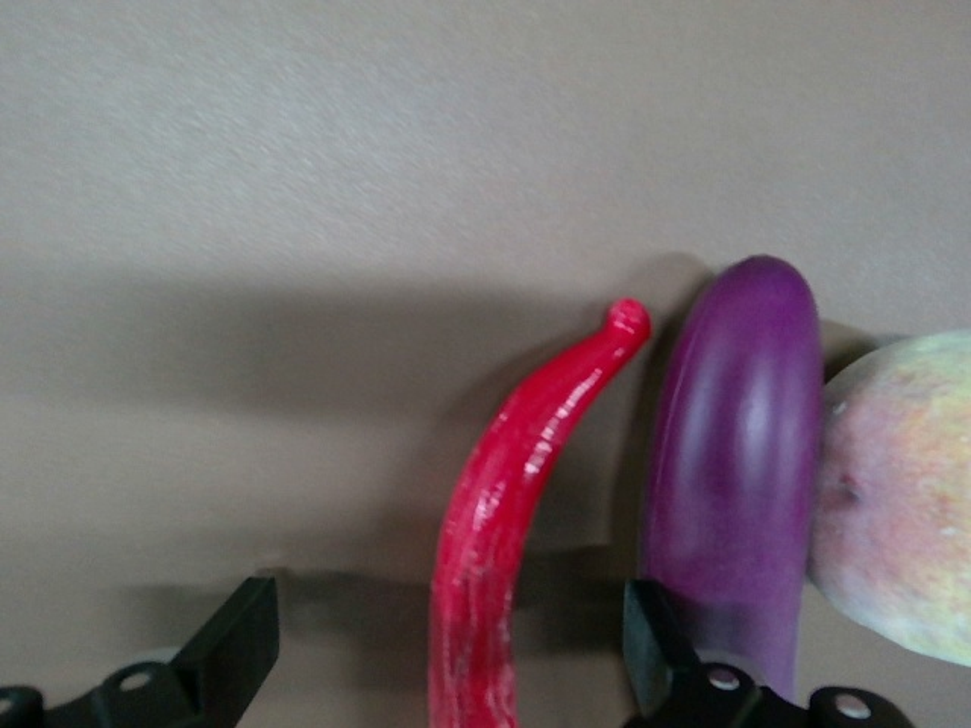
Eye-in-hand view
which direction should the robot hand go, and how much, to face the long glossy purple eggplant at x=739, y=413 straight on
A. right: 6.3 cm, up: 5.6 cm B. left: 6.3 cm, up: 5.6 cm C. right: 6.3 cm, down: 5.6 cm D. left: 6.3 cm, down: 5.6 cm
A. right: 6.3 cm, up: 5.6 cm
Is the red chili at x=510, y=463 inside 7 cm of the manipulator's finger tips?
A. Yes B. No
A. Yes
